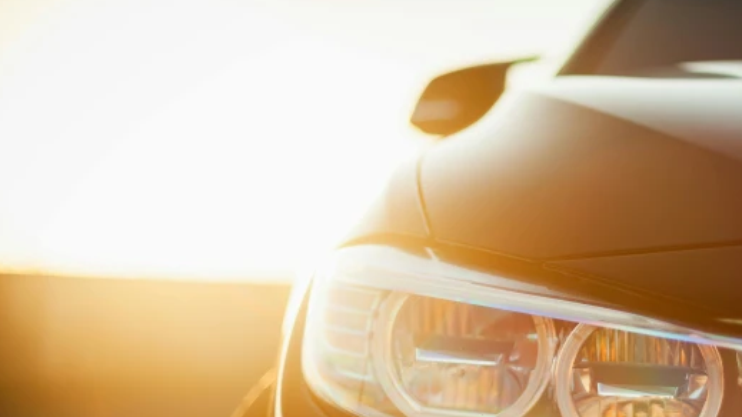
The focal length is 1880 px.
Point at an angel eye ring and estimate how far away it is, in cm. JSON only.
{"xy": [636, 393], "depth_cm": 153.5}
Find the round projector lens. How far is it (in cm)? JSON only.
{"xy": [462, 362], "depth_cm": 157.7}
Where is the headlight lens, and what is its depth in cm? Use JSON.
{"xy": [543, 370], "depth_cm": 155.8}
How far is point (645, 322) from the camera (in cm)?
152.9
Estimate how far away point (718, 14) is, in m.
2.561
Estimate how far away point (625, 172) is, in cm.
170.9
